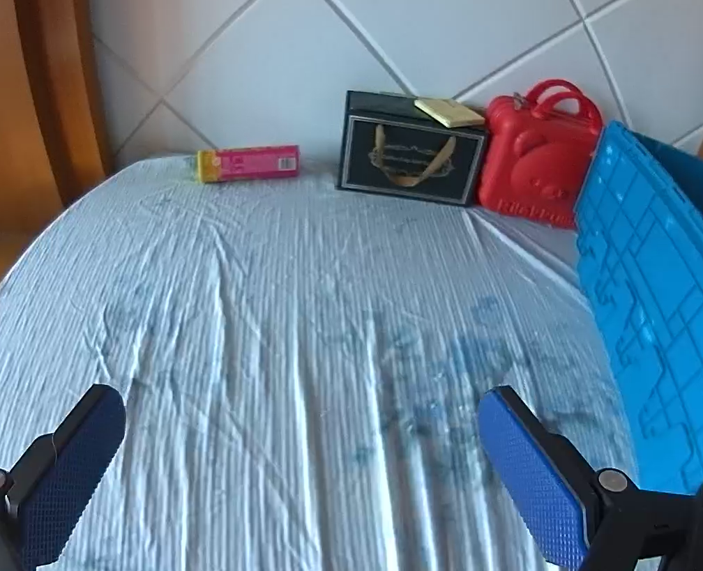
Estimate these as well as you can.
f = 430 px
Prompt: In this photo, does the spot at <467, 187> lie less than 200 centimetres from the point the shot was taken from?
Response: Yep.

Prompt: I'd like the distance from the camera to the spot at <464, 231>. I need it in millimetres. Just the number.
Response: 839

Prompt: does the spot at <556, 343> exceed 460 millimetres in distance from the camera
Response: Yep.

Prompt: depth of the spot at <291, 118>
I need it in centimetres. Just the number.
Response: 89.8

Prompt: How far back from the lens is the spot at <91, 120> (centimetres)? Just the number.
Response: 76.5

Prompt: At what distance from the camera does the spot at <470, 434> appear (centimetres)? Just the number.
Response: 53.7

